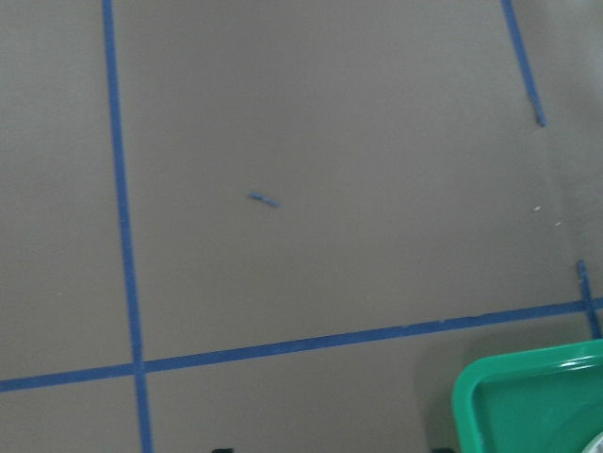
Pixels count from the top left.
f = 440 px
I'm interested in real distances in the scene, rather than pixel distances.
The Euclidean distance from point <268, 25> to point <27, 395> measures 413 mm.
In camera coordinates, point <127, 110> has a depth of 426 mm.
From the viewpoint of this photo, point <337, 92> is 429 mm away.
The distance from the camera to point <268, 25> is 441 mm.
